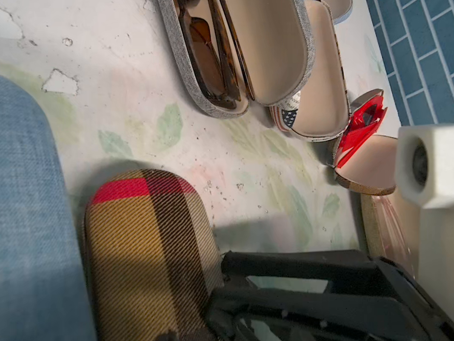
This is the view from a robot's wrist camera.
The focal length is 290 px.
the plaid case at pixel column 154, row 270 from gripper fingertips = 0.043 m
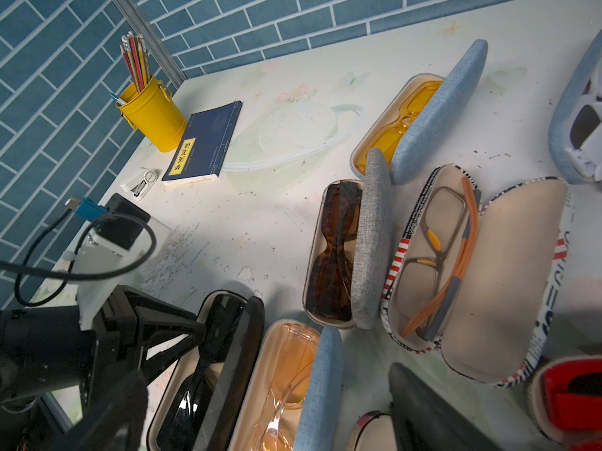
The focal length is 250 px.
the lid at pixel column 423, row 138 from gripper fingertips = 0.243 m
